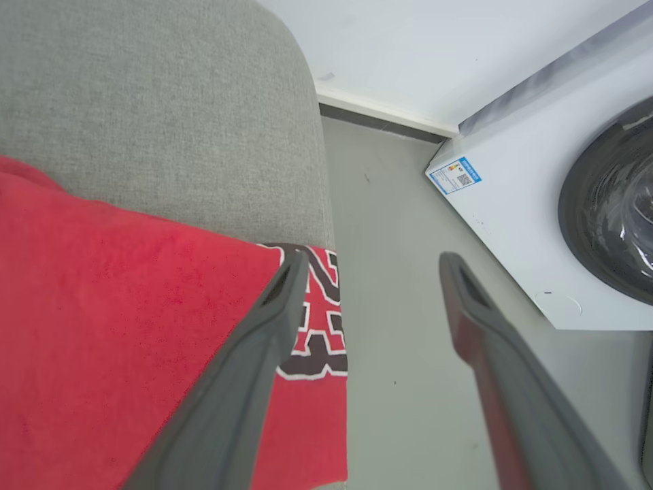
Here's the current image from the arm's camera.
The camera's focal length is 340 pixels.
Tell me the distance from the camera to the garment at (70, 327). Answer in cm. 13.5
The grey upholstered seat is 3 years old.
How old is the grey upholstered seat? The grey upholstered seat is 3 years old.
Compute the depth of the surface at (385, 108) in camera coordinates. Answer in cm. 67.6
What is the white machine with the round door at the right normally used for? Washing clothes
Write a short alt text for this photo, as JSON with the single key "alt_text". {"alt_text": "A red cloth with black and white lettering lies on a grey upholstered surface, beside a white appliance with a round dark door, seen between two gripper fingers."}
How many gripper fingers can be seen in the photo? Two gripper fingers can be seen.
